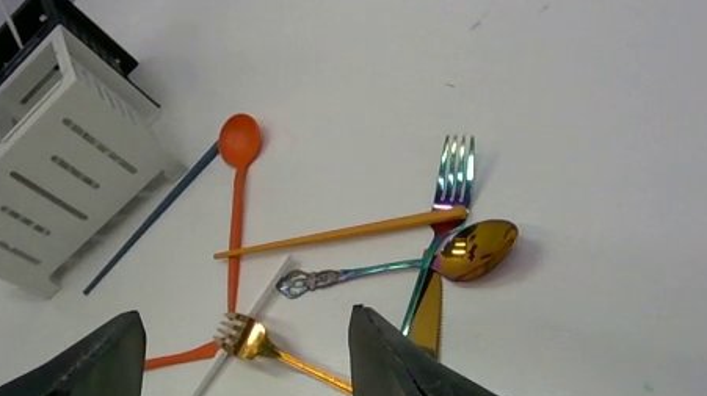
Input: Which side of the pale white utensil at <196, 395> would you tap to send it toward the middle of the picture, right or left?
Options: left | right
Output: left
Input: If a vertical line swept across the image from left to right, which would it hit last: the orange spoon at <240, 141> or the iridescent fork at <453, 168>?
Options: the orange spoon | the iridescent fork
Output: the iridescent fork
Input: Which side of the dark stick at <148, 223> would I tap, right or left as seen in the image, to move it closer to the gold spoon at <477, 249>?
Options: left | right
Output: left
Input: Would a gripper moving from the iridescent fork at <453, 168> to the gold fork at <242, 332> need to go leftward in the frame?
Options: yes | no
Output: yes
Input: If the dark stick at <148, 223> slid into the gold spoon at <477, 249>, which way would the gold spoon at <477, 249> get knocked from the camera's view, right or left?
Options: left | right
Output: right
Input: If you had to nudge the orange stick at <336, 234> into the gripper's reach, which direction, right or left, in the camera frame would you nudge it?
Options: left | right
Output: left
